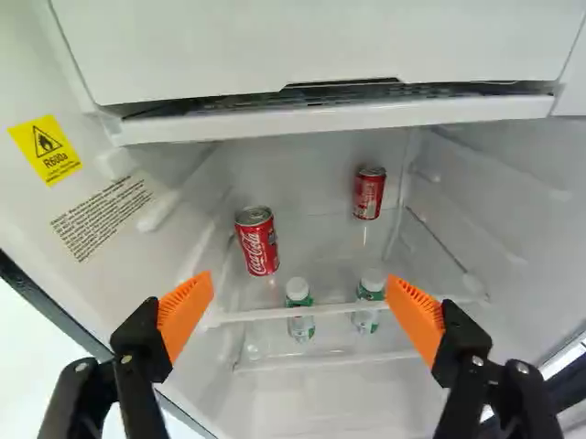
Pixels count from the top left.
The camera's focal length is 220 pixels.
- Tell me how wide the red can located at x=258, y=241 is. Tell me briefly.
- Looks like 5.4 cm.
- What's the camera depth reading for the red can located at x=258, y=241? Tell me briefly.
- About 31.1 cm from the camera.
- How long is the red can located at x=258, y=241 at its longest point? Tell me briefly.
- About 11.0 cm, I think.
